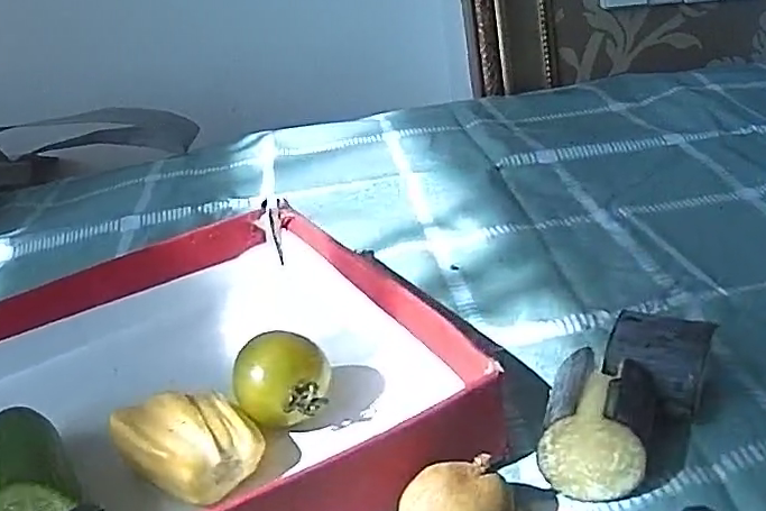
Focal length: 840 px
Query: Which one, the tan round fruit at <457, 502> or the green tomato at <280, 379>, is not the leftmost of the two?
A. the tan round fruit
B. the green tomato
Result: A.
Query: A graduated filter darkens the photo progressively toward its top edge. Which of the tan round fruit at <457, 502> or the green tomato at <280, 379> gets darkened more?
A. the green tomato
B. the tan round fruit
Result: A.
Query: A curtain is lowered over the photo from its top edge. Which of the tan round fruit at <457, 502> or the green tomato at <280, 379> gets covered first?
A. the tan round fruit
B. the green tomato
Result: B.
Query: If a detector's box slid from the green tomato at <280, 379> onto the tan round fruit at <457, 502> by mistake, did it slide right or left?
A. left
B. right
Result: B.
